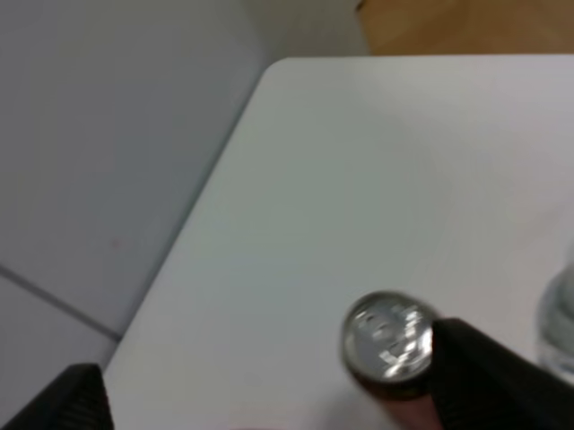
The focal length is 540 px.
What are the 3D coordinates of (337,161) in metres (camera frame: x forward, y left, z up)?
(0.545, -0.046, 0.057)

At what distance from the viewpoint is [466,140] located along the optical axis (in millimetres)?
504

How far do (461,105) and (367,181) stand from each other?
12.2 centimetres

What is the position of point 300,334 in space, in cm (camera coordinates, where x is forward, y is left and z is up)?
(44.0, -0.7, -9.4)

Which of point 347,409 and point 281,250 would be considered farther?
point 281,250

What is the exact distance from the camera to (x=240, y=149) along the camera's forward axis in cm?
61.1

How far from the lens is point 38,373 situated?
466 mm

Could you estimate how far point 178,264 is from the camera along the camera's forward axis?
537 mm

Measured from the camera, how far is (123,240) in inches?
20.51

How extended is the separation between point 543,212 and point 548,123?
0.326 ft

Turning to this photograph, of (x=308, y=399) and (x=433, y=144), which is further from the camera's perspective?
(x=433, y=144)

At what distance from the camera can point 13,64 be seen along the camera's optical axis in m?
0.405

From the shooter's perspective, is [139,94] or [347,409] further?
[139,94]

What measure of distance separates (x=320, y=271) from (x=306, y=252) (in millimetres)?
28

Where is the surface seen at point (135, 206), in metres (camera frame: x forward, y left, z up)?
(0.529, 0.151, 0.012)

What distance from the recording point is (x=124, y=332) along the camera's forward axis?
0.525 metres

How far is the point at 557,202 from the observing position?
1.419ft

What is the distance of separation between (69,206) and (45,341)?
117 millimetres

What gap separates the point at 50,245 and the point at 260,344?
0.192 meters

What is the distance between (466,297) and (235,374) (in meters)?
0.191

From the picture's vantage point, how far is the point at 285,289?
47.2 centimetres
